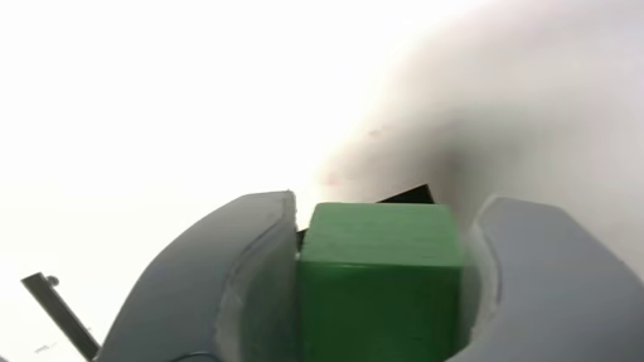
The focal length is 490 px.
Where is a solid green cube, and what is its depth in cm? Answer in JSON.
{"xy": [378, 262], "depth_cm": 11.3}
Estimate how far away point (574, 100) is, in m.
0.25
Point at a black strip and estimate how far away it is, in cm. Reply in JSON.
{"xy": [37, 284], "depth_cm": 35.5}
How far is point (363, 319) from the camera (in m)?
0.12
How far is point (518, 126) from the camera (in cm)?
26.4
